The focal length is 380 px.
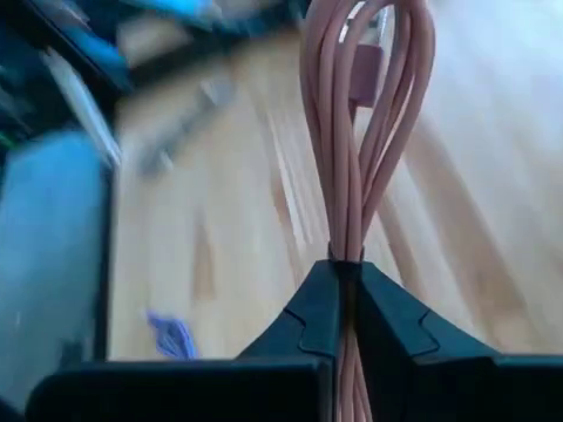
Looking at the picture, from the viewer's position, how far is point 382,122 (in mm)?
97

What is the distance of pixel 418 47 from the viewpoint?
9.2 cm

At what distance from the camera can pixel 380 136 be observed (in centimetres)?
9.7

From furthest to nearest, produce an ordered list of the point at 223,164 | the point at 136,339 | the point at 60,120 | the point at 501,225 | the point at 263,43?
the point at 60,120, the point at 263,43, the point at 223,164, the point at 136,339, the point at 501,225

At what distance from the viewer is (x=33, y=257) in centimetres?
169.2

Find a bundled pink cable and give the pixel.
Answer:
(364, 129)

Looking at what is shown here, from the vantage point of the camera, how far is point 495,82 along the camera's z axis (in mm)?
384

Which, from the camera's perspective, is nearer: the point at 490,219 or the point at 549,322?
the point at 549,322

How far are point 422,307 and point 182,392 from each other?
54 mm

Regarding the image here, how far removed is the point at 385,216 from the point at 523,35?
0.26 m

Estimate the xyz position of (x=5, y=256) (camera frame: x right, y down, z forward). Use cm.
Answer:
(-121.3, 19.9, 177.1)

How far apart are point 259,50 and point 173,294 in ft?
1.15

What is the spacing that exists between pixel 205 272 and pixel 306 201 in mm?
133

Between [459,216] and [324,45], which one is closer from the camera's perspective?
[324,45]

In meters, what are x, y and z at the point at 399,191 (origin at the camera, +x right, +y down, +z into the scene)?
(0.119, -0.019, 0.372)

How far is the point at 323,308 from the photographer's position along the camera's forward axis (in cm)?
7.5

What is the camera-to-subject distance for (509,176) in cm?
33.8

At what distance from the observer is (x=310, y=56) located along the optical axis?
0.300ft
